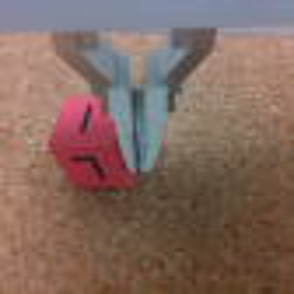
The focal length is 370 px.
For my lab report, what is the width of the pink block at <85, 141>?
1.1 in
What is the length of the pink block at <85, 141> at its widest or tallest, whichever is longer?
1.9 in
How far does the pink block at <85, 141> lie from the point of view of this shot?
6.5 in
